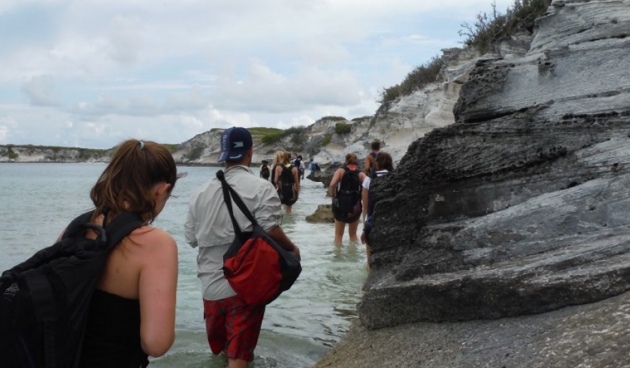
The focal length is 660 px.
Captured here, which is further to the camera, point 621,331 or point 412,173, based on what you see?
point 412,173

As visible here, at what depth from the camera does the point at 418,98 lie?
28.5 metres

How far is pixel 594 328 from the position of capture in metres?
3.43

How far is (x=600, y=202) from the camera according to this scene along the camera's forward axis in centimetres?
429

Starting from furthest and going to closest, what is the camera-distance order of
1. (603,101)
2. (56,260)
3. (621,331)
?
1. (603,101)
2. (621,331)
3. (56,260)

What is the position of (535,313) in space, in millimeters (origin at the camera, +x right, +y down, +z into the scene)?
(1310, 764, 3955)

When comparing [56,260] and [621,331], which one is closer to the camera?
[56,260]

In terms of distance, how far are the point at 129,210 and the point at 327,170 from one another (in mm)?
41065

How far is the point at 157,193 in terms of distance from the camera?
274 cm

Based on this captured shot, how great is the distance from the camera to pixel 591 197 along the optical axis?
4.34m

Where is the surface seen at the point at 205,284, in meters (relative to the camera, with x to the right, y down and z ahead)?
(-0.86, 0.79, 5.23)

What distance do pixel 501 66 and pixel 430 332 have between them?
2.38 metres

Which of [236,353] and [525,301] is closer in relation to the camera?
[525,301]

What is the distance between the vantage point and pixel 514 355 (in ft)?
11.9

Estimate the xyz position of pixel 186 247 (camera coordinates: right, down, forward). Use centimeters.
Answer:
(-283, 140, 1464)

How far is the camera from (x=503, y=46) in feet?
42.5

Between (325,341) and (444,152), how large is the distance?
2968mm

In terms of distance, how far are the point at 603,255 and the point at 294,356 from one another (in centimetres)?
362

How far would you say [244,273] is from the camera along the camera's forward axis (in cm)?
483

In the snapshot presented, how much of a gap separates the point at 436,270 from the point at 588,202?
1.14 metres

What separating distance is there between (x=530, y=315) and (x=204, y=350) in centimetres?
393

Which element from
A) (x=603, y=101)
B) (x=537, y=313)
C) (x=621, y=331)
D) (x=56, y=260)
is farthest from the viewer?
(x=603, y=101)

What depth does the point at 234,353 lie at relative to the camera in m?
5.27
